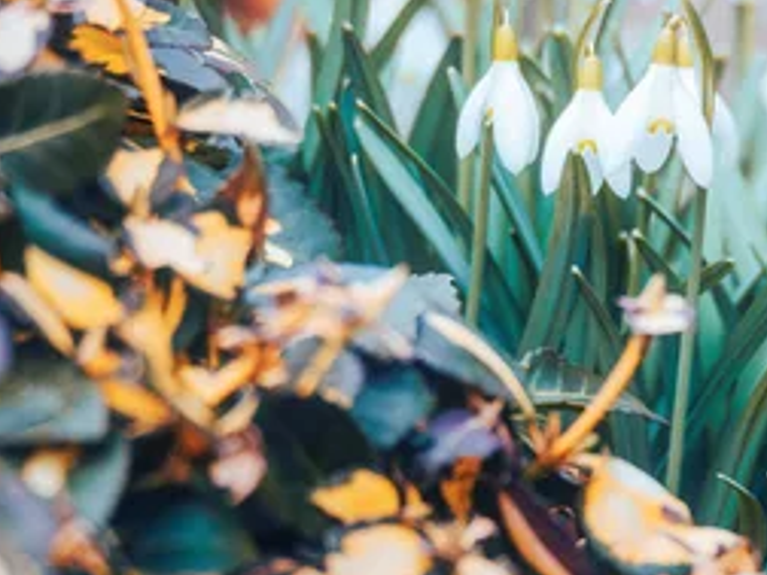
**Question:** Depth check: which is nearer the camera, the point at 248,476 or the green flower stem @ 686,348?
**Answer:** Measured from the camera, the closer of the point at 248,476 and the green flower stem @ 686,348 is the point at 248,476.

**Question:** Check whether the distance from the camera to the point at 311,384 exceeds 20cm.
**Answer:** yes

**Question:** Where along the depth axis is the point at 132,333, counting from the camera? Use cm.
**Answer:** The distance from the camera to the point at 132,333 is 31.1cm.

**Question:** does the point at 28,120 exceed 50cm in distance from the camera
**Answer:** no

